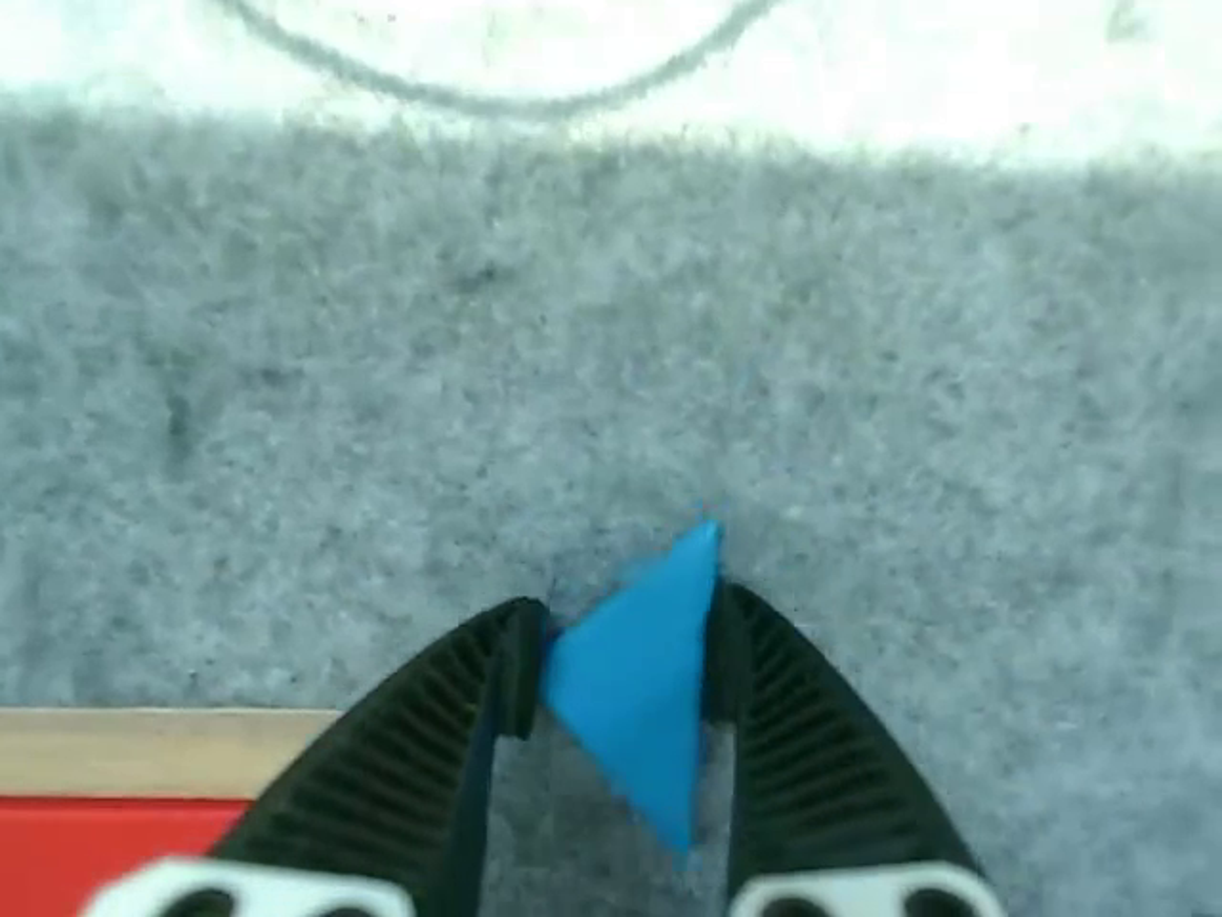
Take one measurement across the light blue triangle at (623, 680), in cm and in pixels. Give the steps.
Actual span ≈ 2.0 cm
Endpoints: (545, 673), (701, 688)
Span in pixels = √((701 - 545)² + (688 - 673)²) = 157 px
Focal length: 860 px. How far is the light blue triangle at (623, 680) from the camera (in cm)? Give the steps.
Distance from the camera = focal length · actual span / span in pixels = 860 · 2.0 / 157 = 11.0 cm
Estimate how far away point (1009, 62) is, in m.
0.104
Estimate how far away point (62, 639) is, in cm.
12.4
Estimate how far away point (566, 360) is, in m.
0.113
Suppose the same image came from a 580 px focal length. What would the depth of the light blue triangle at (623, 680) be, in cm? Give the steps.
Distance from the camera = focal length · actual span / span in pixels = 580 · 2.0 / 157 = 7.4 cm
